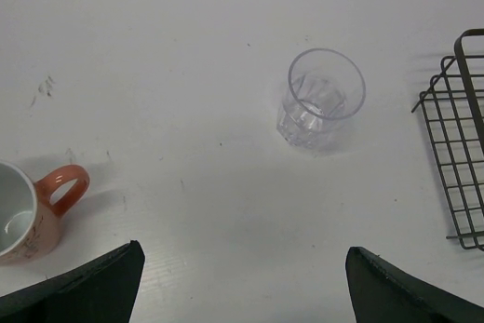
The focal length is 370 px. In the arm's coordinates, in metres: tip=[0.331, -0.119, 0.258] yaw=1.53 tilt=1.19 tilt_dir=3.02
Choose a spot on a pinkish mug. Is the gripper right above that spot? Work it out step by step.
Pinkish mug: pixel (11, 218)
Spot straight below the gripper: (204, 293)
Offset right in the picture ≈ -0.196 m
Offset up in the picture ≈ 0.067 m
Picture right, in the arm's axes = (cos(yaw), sin(yaw)) = (cos(1.53), sin(1.53)) = (0.041, 0.999)
Picture up, in the arm's axes = (-sin(yaw), cos(yaw)) = (-0.999, 0.041)
Move = offset right × picture right + offset up × picture up = -0.196 × (0.041, 0.999) + 0.067 × (-0.999, 0.041) = (-0.075, -0.193) m
New position = tip + move = (0.331, -0.119) + (-0.075, -0.193) = (0.256, -0.312) m
Distance to move = √((-0.075)² + (-0.193)²) = 0.207 m
Lined up (within 0.02 m)? 0.207 ≥ 0.02, so no
